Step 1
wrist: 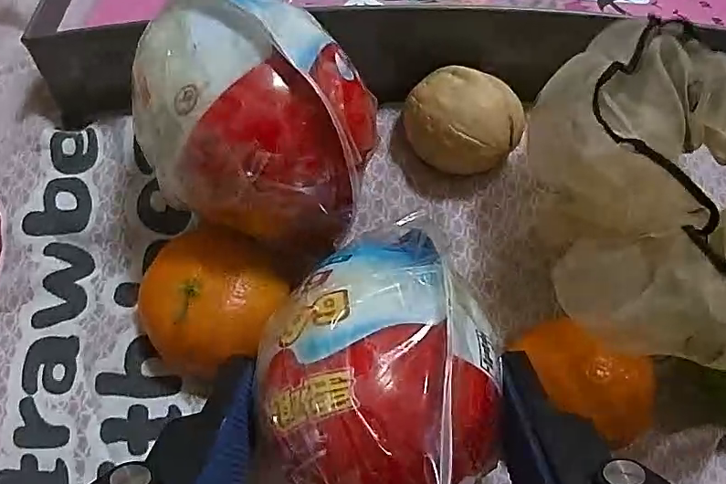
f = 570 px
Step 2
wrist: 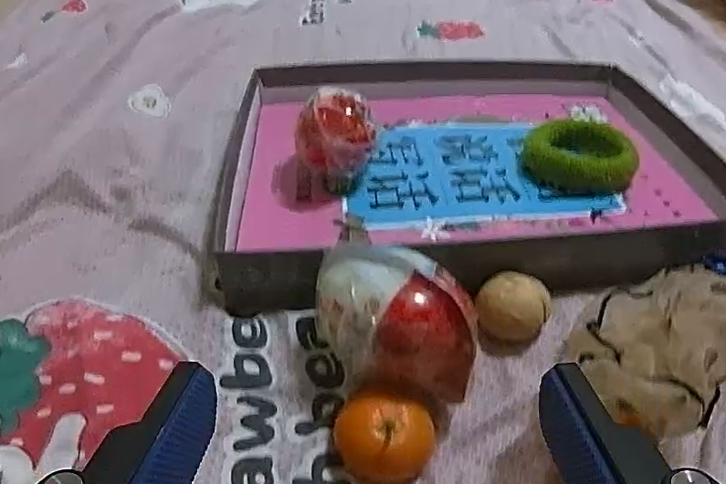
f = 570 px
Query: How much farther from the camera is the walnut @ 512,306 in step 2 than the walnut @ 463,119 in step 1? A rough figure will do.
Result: 0.09 metres
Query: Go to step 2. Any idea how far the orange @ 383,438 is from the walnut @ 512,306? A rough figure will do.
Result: about 0.08 metres
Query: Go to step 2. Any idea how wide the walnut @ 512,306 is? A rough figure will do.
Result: about 0.03 metres
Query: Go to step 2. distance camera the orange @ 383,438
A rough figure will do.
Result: about 0.19 metres
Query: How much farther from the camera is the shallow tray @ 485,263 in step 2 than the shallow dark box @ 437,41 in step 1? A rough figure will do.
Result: 0.10 metres
